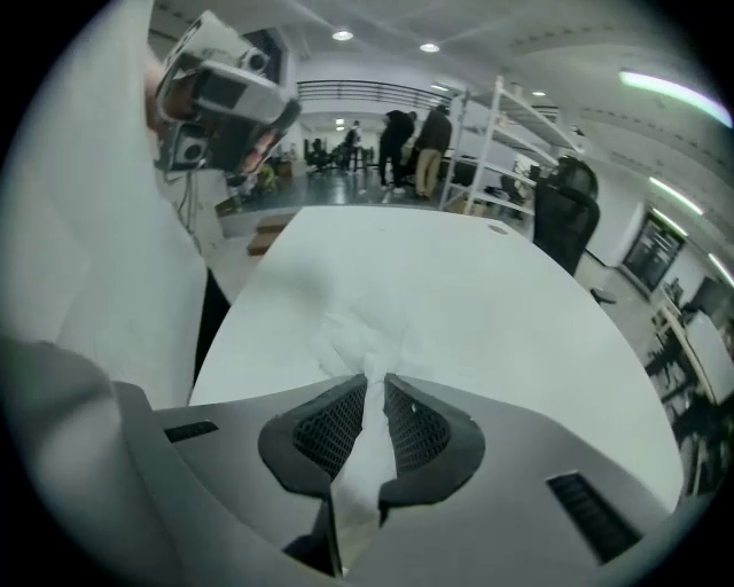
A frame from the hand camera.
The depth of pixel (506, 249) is 12 in.
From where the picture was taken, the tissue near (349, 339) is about 5 in away.
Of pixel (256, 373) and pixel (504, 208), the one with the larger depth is pixel (504, 208).
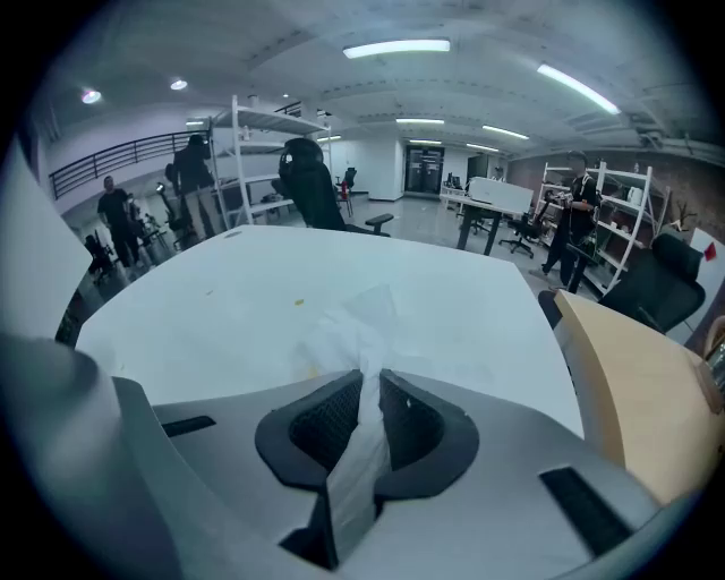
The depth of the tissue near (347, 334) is 5 in.
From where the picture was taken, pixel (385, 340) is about 5 in away.
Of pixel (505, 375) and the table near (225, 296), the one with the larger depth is the table near (225, 296).
